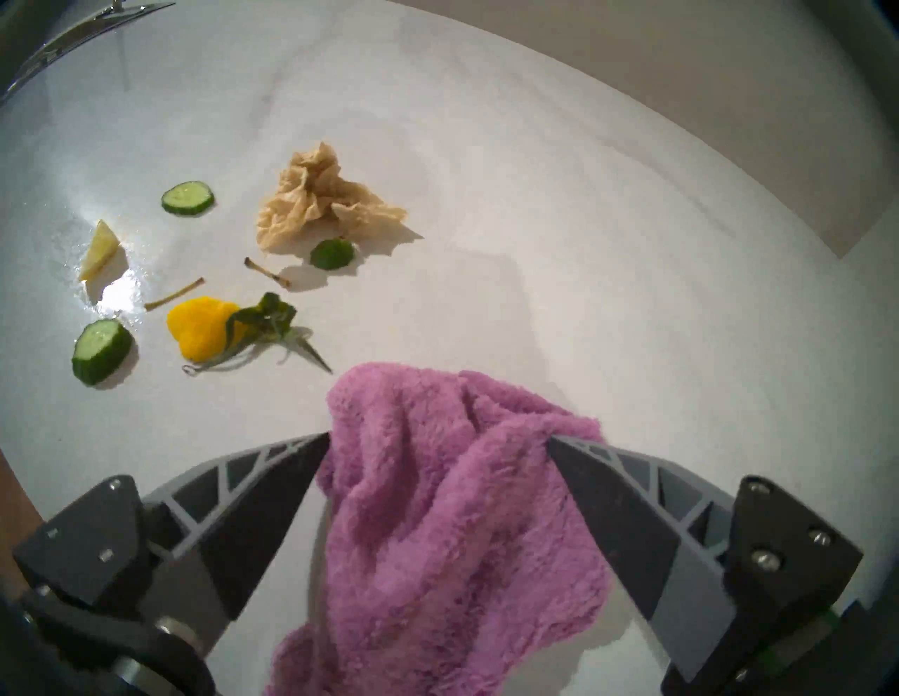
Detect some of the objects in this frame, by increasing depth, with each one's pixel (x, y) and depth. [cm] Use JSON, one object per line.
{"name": "yellow vegetable piece", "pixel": [197, 325], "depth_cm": 13.0}
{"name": "green leaf", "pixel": [251, 317], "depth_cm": 13.8}
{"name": "green leaf", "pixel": [270, 302], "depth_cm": 14.0}
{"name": "green leafy herb", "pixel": [269, 321], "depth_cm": 14.1}
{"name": "green leaf", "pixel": [282, 318], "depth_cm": 14.2}
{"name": "green leaf", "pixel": [294, 338], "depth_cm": 14.7}
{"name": "green leafy herb", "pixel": [333, 254], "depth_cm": 17.0}
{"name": "cucumber slice", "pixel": [191, 198], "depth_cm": 17.3}
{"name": "crumpled brown paper", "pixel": [312, 187], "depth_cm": 17.5}

